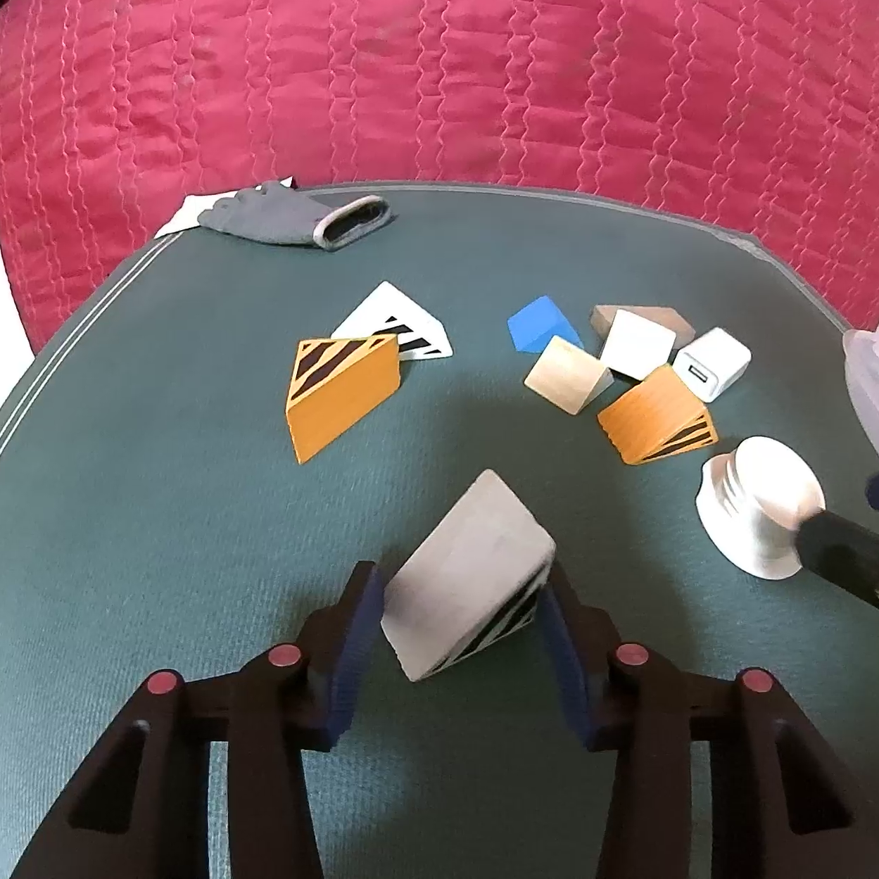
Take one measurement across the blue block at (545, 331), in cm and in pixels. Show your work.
True span ≈ 2.9 cm
Edges: (518, 350), (566, 318)
Span in the image = sqrt((566 - 518)^2 + (350 - 318)^2) = 58 px
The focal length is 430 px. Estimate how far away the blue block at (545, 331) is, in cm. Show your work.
Depth = focal length * true span / span in the image = 430 * 2.9 / 58 = 21.5 cm
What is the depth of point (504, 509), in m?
0.107
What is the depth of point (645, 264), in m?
0.322
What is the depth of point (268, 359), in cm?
20.1
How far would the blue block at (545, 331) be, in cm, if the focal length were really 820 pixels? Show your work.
Depth = focal length * true span / span in the image = 820 * 2.9 / 58 = 41.0 cm
